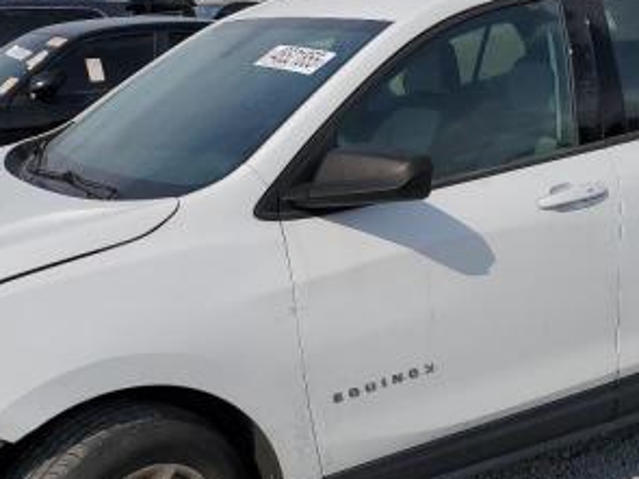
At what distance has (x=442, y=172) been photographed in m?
3.10

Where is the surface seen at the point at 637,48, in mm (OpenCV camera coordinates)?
(1055, -628, 3534)

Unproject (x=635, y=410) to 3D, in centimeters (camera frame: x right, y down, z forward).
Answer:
(106, 58, 350)

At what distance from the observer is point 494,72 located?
10.9 feet

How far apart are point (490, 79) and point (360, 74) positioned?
1.59ft

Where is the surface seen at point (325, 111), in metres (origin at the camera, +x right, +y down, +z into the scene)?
(0.02, -0.35, 2.97)

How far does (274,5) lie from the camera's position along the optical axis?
3.97 metres

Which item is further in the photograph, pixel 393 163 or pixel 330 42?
pixel 330 42

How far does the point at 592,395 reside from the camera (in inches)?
132

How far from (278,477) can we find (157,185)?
0.90 m

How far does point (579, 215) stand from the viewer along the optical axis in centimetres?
322

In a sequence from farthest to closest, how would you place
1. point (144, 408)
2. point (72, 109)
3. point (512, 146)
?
point (72, 109) → point (512, 146) → point (144, 408)

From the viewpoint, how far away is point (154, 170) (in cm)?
314

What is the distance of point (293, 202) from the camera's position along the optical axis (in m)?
2.86

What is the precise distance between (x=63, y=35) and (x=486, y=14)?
218 inches

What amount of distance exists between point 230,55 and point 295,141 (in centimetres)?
84

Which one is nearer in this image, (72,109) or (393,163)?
(393,163)

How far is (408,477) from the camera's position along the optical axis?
10.1 ft

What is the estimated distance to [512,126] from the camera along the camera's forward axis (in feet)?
10.7

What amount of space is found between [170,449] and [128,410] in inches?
5.8

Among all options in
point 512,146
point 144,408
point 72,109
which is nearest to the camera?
point 144,408

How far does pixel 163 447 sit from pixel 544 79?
167cm

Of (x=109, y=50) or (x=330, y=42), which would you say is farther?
(x=109, y=50)
